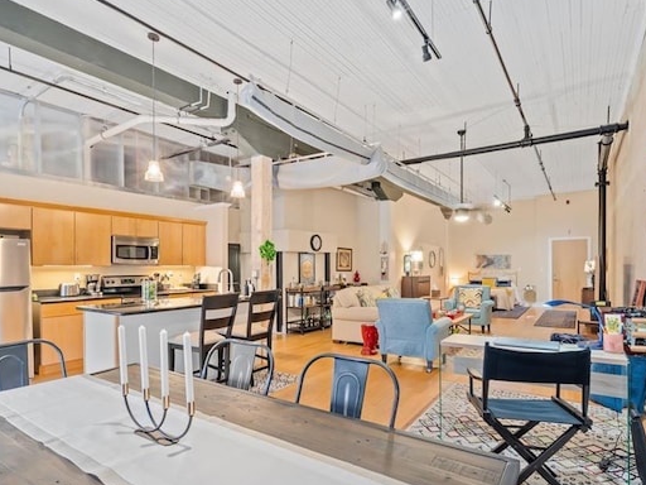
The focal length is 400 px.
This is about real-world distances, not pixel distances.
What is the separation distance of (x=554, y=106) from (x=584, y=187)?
7236 mm

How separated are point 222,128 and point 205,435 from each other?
179 inches

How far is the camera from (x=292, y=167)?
6.82m

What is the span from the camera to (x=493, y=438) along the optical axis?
9.72 feet

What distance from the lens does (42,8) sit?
3.39 m

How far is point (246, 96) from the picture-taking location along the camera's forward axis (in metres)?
3.58

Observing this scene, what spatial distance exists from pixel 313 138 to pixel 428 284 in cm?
835

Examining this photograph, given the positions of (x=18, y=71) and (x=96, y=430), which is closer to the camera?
(x=96, y=430)

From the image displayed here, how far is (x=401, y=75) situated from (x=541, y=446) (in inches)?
149

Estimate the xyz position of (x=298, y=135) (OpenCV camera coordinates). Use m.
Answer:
(-0.26, -1.13, 4.30)

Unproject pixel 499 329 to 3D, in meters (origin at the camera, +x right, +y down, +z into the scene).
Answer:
(3.61, 1.78, 8.21)

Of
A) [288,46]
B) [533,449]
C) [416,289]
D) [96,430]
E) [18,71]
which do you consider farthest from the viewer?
[416,289]

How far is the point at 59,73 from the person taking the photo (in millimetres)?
4693

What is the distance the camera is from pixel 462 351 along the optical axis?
4429 millimetres

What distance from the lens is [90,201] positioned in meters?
6.09

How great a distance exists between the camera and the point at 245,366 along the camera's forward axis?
2139 millimetres

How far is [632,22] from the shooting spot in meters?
3.70

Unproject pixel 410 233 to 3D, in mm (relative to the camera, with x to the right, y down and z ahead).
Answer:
(2500, -263, 11472)

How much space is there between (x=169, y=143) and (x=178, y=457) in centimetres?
696

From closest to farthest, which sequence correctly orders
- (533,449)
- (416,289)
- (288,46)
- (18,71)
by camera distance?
(533,449)
(288,46)
(18,71)
(416,289)

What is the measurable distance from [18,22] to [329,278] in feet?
23.8

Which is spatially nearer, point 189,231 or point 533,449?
point 533,449

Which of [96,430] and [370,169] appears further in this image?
[370,169]
